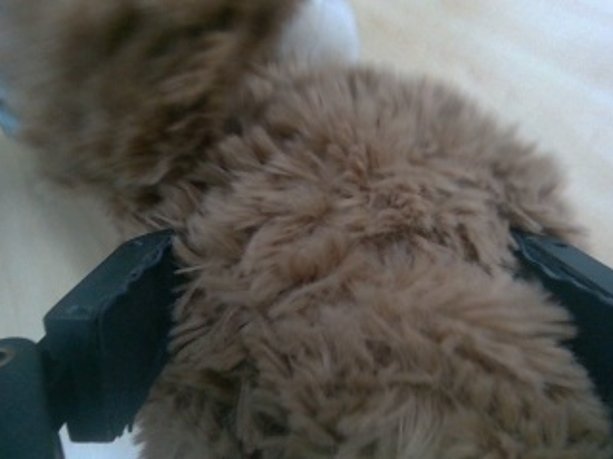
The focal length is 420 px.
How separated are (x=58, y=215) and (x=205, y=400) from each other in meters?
0.218

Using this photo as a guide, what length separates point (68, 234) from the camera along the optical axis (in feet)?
0.783

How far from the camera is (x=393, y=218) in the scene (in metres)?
0.082

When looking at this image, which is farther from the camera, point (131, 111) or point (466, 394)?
point (131, 111)

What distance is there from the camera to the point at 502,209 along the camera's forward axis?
0.088 m

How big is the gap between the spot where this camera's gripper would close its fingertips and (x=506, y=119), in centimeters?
18.3

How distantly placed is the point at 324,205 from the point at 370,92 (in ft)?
0.098

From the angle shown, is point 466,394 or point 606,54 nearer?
point 466,394

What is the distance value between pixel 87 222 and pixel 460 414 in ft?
0.769

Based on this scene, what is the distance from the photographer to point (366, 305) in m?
0.076

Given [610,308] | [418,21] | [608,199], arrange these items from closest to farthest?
[610,308] → [608,199] → [418,21]

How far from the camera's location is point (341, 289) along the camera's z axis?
7.8 centimetres

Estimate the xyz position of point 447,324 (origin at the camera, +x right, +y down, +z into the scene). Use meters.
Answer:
(0.024, 0.017, 0.073)

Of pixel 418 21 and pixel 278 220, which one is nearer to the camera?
pixel 278 220

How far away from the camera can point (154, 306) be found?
80 mm

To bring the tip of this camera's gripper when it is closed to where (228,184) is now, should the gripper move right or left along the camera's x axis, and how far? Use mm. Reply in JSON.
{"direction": "left", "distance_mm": 25}

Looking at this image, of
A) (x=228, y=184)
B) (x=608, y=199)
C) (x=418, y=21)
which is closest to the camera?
(x=228, y=184)

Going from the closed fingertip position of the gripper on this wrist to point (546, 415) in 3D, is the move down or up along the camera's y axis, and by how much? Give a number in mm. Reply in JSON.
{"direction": "down", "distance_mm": 24}

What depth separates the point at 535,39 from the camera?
0.276 metres

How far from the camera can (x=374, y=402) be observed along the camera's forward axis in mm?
70

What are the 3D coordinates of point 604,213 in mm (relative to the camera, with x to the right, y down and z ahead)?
(145, -8, 202)

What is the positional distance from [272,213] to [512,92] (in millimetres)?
228

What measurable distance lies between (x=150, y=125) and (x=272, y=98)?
0.096ft

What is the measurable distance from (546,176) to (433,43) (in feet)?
0.760

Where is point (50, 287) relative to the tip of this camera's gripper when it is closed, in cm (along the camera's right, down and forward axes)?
(-14.5, 2.5, 10.8)

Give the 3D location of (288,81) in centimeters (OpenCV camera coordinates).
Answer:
(-0.4, -3.4, 9.6)

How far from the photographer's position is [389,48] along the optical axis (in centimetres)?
29.0
